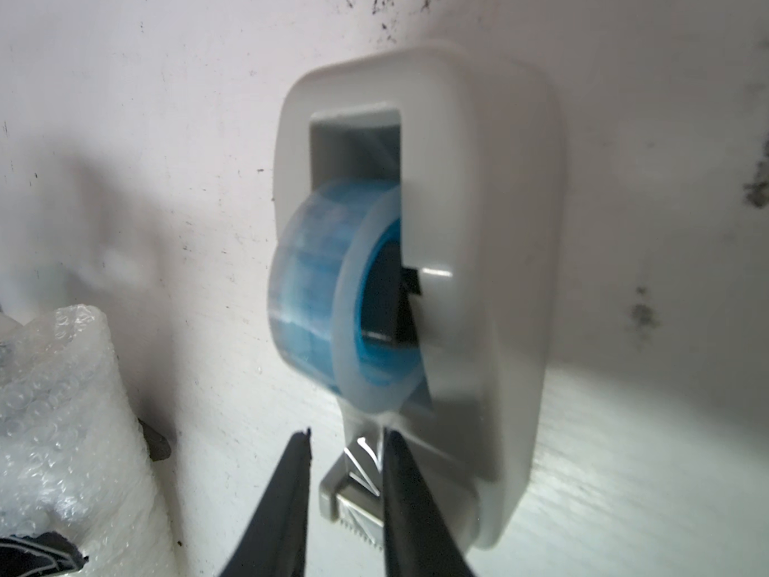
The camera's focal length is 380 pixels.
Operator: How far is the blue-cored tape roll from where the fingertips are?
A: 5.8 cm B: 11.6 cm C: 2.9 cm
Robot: A
